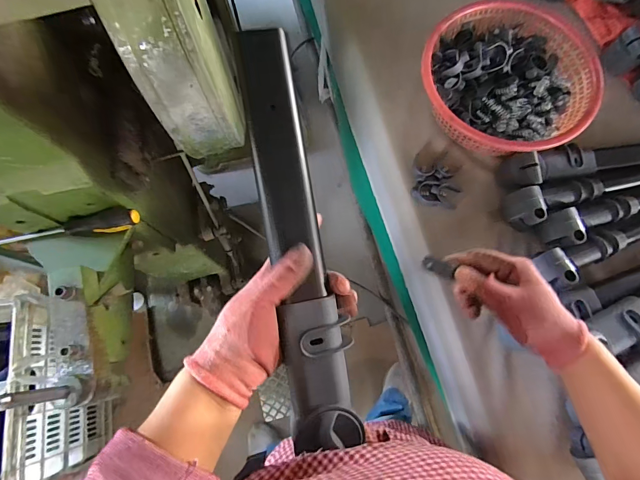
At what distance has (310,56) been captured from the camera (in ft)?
4.68

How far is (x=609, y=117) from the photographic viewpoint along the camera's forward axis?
73.5 centimetres

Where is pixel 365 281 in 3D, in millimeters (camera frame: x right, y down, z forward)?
(190, 173, 1497)

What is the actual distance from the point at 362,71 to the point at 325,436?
2.205 ft

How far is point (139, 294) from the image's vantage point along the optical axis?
1.33m

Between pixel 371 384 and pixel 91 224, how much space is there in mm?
1023

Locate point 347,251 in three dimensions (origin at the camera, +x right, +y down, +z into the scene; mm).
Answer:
(117, 47, 1502)

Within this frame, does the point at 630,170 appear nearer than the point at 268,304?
No

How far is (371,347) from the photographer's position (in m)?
1.29

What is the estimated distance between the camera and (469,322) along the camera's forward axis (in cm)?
57.7

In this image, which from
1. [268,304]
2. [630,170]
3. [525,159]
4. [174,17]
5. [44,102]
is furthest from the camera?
[630,170]

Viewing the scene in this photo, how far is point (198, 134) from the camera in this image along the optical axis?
47.1 centimetres

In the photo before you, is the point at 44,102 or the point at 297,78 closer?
the point at 44,102

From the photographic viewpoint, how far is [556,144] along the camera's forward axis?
0.59m

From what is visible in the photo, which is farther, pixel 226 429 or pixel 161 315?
pixel 161 315

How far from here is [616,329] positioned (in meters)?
0.50

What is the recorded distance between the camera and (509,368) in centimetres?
55.8

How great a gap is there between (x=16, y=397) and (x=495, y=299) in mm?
502

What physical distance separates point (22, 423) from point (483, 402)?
1056mm

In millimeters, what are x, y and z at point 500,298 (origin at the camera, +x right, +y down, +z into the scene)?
(181, 59, 359)

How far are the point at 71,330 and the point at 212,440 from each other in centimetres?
33.5

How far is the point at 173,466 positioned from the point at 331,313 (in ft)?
0.54

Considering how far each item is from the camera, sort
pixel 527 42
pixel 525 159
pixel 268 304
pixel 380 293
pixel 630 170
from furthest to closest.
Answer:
1. pixel 380 293
2. pixel 630 170
3. pixel 527 42
4. pixel 525 159
5. pixel 268 304
